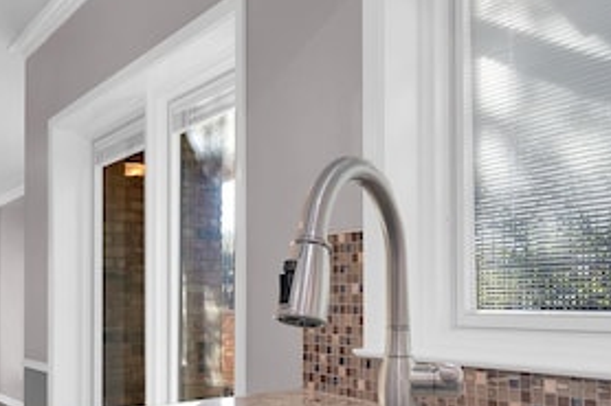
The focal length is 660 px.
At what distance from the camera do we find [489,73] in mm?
1548

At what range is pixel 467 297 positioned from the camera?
5.01 ft

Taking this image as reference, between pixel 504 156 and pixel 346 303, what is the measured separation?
51 cm

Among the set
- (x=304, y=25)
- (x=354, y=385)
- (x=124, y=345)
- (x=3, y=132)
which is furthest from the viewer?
(x=3, y=132)

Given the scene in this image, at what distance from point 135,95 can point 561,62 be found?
6.76 feet

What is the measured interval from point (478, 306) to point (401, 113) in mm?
493

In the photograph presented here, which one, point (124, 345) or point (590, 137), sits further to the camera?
point (124, 345)

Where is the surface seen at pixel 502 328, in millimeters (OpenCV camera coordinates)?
(441, 282, 1428)

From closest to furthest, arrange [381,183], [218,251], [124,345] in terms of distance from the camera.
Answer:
[381,183]
[218,251]
[124,345]

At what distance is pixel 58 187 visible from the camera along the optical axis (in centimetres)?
362

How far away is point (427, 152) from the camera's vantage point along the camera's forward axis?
5.26 feet

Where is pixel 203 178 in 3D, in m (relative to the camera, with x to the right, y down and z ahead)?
(-0.40, -0.09, 2.67)

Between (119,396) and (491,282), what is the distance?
225cm

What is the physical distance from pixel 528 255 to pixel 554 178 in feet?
0.58

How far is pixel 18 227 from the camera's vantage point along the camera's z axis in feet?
20.2

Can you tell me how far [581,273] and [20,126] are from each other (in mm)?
4736

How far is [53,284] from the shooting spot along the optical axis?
3.48 meters

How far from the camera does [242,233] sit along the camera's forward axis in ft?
6.66

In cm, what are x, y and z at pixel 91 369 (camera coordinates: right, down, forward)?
(-110, 88, 341)

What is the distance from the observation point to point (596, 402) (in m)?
1.10

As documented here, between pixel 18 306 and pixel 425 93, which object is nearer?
pixel 425 93

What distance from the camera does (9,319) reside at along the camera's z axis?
6051 millimetres

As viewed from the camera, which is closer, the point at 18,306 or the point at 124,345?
the point at 124,345
